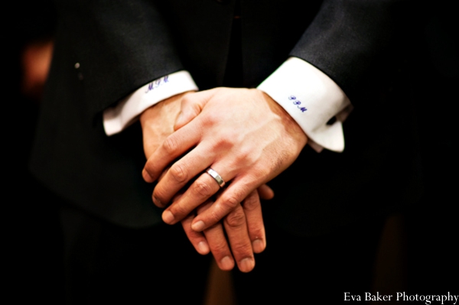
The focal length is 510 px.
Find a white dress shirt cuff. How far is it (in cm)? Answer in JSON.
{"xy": [310, 102], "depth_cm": 51.4}
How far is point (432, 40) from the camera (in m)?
0.711
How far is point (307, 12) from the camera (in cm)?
55.6
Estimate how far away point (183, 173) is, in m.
0.492
